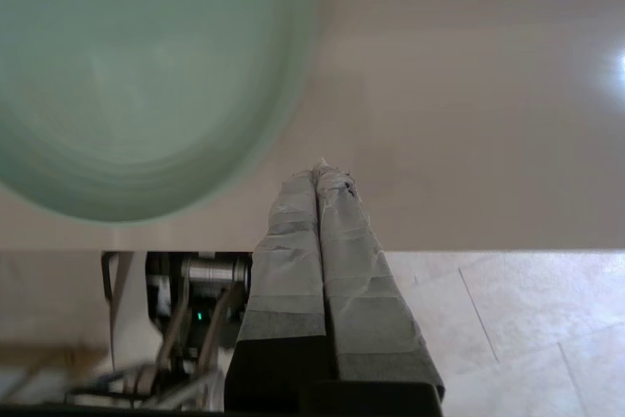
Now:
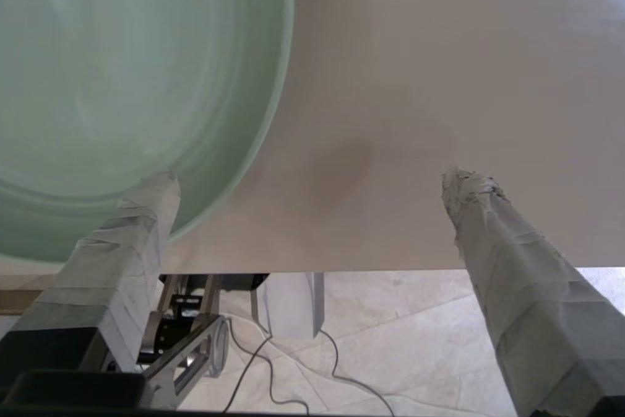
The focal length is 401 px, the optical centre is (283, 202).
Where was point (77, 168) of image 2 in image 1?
[135, 152]
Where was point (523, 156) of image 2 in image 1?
[493, 153]
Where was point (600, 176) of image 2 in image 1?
[557, 172]
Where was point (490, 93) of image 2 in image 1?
[464, 101]
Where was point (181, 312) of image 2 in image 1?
[179, 364]
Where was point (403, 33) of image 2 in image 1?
[397, 54]
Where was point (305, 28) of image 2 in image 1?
[325, 48]
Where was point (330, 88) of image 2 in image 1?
[342, 94]
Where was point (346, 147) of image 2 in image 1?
[353, 142]
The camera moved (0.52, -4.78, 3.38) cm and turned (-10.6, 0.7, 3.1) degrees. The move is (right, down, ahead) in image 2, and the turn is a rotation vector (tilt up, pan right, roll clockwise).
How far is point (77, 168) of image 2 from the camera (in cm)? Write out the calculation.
Match in image 1: (135, 152)
Lens distortion: small
Corrected for the turn = (135, 152) rotated by (10.6, -0.7, -3.1) degrees = (119, 82)
Parallax in y = 82 - 168 = -86 px
Pixels from centre = 82 - 202 = -120 px
Depth = (focal length × move down - pixels from centre × move ahead) / parallax = (401 × (-4.78) - (-120) × 3.38) / (-86) = (-1916.78 - (-405.6)) / (-86) = -1511.18 / (-86) = 17.6 cm
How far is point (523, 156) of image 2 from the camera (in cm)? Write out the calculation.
Match in image 1: (493, 153)
Lens distortion: small
Corrected for the turn = (493, 153) rotated by (10.6, -0.7, -3.1) degrees = (491, 64)
Parallax in y = 64 - 156 = -92 px
Pixels from centre = 64 - 202 = -138 px
Depth = (focal length × move down - pixels from centre × move ahead) / parallax = (401 × (-4.78) - (-138) × 3.38) / (-92) = (-1916.78 - (-466.44)) / (-92) = -1450.34 / (-92) = 15.8 cm
